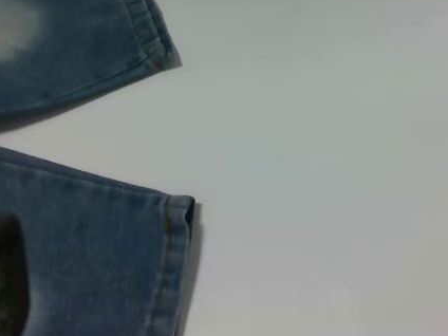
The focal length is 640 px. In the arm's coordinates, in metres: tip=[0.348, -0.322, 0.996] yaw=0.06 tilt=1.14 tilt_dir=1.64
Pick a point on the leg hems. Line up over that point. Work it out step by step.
Leg hems: pixel (149, 22)
Where the gripper would land: below the image
Gap right in the image ≈ -0.079 m
Gap up in the image ≈ 0.349 m
Image right, in the arm's axes = (cos(yaw), sin(yaw)) = (cos(0.06), sin(0.06)) = (0.998, 0.060)
Image up, in the arm's axes = (-sin(yaw), cos(yaw)) = (-0.060, 0.998)
Move = gap right · image right + gap up · image up = -0.079 · (0.998, 0.060) + 0.349 · (-0.060, 0.998) = (-0.100, 0.344) m
Goal = tip + move = (0.348, -0.322) + (-0.100, 0.344) = (0.248, 0.022) m
Length of the move = √((-0.100)² + 0.344²) = 0.358 m
Lined up already (within 0.02 m)? 0.358 ≥ 0.02, so no
